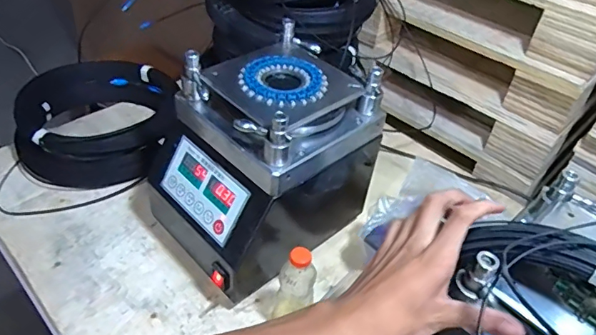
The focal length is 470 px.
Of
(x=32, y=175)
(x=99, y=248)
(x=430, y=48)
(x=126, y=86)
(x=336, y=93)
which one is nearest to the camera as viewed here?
(x=336, y=93)

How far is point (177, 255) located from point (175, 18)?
2.954ft

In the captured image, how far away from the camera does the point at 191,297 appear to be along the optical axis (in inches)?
27.37

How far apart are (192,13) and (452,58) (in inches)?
30.77

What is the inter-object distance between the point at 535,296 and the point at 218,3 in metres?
0.788

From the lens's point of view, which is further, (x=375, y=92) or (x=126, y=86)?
(x=126, y=86)

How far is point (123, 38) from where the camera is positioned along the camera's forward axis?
141.1cm

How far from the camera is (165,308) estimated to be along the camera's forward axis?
26.59 inches

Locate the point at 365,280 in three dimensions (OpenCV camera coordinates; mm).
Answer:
(60, 100, 419)

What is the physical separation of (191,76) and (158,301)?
32.8 centimetres

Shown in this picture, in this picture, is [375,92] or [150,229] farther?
[150,229]

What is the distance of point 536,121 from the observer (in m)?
0.945

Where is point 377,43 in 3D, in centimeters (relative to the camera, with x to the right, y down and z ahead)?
(19.2, -30.0, 115.5)

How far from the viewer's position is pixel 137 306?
2.206ft

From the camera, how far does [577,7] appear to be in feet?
2.642

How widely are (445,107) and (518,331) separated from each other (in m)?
0.884

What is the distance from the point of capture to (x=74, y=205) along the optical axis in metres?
0.808

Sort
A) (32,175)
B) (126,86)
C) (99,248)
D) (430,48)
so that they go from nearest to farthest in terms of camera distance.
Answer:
1. (99,248)
2. (32,175)
3. (126,86)
4. (430,48)

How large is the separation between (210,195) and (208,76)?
0.531 ft

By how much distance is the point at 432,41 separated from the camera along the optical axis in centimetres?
112.2

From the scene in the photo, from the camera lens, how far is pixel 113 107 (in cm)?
101.7

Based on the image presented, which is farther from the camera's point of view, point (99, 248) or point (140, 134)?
point (140, 134)

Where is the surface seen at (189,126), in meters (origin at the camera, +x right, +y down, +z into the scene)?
(-0.156, -0.060, 0.677)
